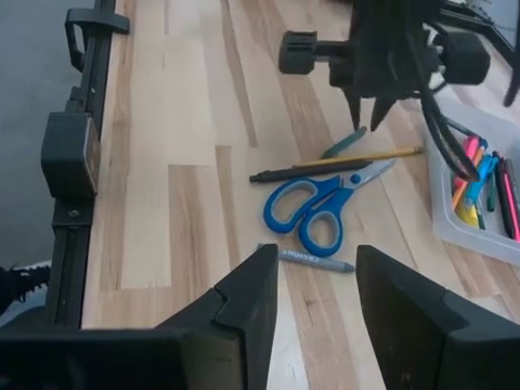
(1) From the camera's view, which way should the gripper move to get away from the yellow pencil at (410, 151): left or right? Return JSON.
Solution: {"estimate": "left"}
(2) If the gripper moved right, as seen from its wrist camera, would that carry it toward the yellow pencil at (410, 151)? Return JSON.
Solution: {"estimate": "yes"}
